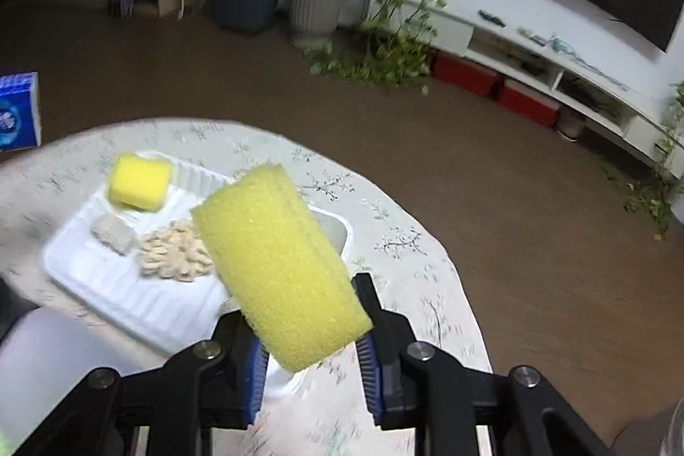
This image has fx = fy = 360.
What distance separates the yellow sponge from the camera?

Around 9 cm.

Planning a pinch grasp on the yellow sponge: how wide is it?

Around 3 cm, I'd say.

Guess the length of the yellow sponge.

Maybe 5 cm.

